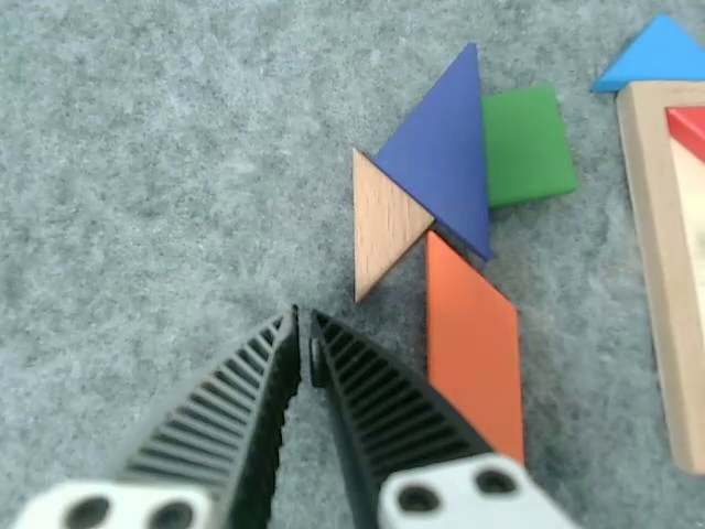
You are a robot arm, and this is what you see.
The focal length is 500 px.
Query: Give me the depth of the surface at (609, 186).
Result: From the viewpoint of this photo, the surface at (609, 186) is 15.2 cm away.
Query: What's the z-distance of the green square at (527, 146) from the camera?
Result: The green square at (527, 146) has a depth from the camera of 14.3 cm.
Query: Quick one: depth of the dark blue triangle at (447, 166)?
Result: The range from the camera to the dark blue triangle at (447, 166) is 13.6 cm.
